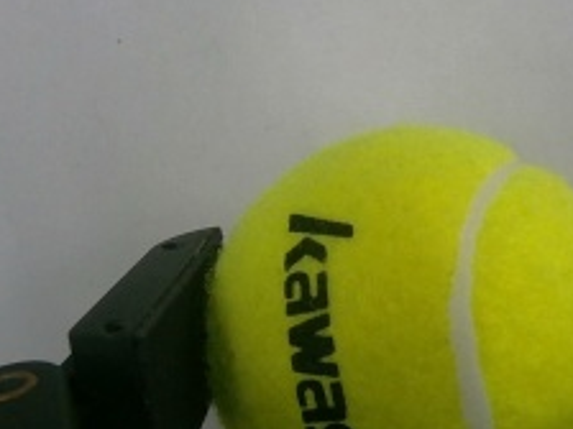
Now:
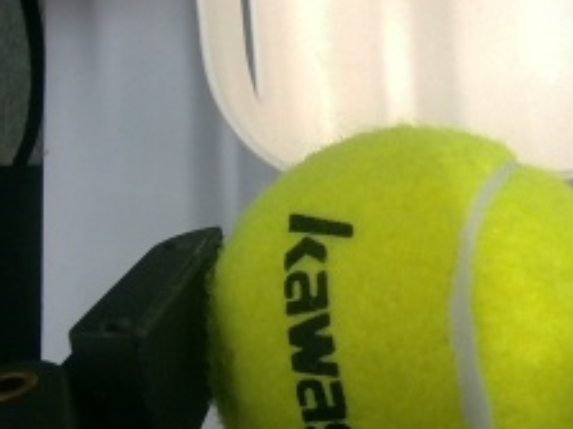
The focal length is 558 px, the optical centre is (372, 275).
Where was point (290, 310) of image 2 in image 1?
moved
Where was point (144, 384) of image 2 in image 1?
on the gripper
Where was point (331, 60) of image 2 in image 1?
out of view
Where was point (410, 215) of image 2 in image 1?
moved
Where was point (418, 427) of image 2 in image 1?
moved
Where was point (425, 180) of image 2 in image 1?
moved
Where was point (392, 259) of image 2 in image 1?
moved
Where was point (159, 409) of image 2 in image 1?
on the gripper
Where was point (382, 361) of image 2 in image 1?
moved
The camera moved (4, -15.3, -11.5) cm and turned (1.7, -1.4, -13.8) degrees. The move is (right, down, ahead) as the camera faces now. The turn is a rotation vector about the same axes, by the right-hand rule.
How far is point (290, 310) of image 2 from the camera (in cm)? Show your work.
Same point in image 1: it moved, so can't triangulate
Depth by eye ≈ 7.5 cm
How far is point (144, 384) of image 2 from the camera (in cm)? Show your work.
Same point in image 1: it moves with the camera, so can't triangulate
Depth by eye ≈ 7.0 cm
